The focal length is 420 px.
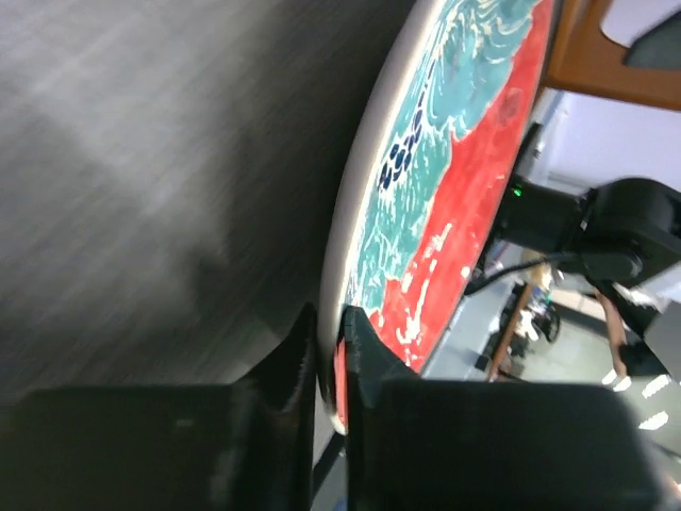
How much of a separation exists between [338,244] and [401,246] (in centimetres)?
9.4

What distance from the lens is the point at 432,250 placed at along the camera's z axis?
22.8cm

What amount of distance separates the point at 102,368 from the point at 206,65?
7.0 cm

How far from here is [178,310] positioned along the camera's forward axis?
105mm

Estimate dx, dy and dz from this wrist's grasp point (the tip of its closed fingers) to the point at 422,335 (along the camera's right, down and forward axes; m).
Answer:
(0.050, 0.027, 0.092)

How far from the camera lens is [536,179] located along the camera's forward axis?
1.974ft

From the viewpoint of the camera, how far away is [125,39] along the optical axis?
0.233 ft

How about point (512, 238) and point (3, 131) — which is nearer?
point (3, 131)

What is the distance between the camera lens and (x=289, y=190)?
127mm

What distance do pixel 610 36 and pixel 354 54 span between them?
421 millimetres

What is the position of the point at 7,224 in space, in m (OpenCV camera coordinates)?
(-0.054, -0.005, 0.066)

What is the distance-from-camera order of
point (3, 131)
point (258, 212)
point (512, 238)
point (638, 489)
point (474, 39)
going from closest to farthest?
point (638, 489) < point (3, 131) < point (258, 212) < point (474, 39) < point (512, 238)

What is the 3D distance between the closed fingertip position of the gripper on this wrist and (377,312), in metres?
0.04

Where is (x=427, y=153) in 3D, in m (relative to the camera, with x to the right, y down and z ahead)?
(0.037, -0.045, 0.179)

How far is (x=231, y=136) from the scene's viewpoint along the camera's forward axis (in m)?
0.10

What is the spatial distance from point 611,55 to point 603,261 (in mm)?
207

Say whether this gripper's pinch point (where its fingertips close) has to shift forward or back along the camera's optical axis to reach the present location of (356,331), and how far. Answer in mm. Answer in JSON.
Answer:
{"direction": "back", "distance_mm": 37}

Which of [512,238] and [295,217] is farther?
[512,238]

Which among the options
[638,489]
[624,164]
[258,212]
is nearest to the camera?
[638,489]

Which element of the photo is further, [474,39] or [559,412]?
[474,39]

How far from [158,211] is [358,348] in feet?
0.18

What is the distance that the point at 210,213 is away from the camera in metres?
0.10

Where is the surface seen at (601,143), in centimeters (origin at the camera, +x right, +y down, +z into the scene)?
(40.2, -17.7, 63.8)

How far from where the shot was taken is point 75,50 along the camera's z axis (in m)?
0.07

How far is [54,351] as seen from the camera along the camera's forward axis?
0.266 ft

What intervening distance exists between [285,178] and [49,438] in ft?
0.32

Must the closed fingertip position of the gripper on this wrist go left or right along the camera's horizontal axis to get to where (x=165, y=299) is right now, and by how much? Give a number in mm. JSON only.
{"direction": "left", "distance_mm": 39}
